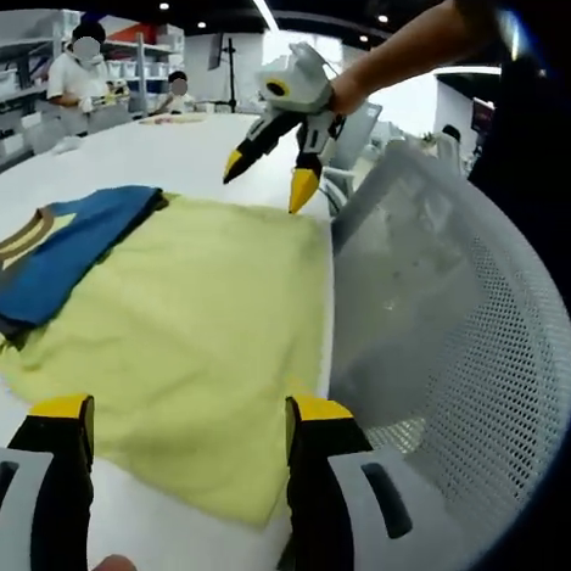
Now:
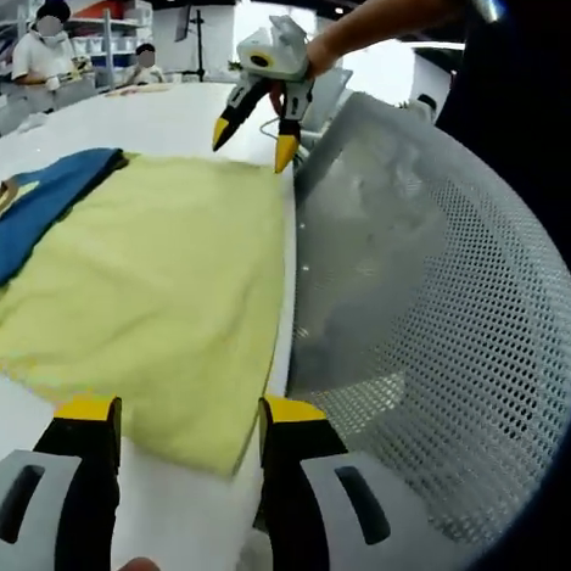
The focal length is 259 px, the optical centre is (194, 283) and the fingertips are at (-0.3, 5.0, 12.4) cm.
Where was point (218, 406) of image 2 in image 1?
[254, 464]
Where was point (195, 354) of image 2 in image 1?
[236, 415]
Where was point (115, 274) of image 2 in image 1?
[156, 327]
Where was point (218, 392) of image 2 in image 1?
[255, 451]
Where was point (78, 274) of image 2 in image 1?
[119, 323]
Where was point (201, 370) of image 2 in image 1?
[241, 430]
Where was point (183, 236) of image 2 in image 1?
[225, 292]
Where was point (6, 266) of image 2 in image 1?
[44, 306]
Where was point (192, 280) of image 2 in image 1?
[235, 339]
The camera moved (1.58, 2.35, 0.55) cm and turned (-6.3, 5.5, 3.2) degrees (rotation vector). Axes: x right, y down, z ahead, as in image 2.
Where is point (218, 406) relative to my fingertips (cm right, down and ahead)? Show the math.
Same point in image 1: (254, 464)
Lens distortion: too large to triangulate
Estimated depth ~ 13.5 cm
Right of the camera ~ 1.3 cm
Down from the camera ~ 7.0 cm
Offset = (right, down, depth) - fingertips = (1.3, 7.0, 13.5) - (-0.3, 5.0, 12.4) = (1.6, 2.0, 1.1) cm
Would closing now pinch that exact spot? no
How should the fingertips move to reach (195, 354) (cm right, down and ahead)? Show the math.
Same point in image 1: (236, 415)
Lens distortion: too large to triangulate
Estimated depth ~ 15.7 cm
Right of the camera ~ 0.0 cm
Down from the camera ~ 4.5 cm
Offset = (right, down, depth) - fingertips = (0.0, 4.5, 15.7) - (-0.3, 5.0, 12.4) = (0.3, -0.5, 3.3) cm
Would closing now pinch that exact spot? no
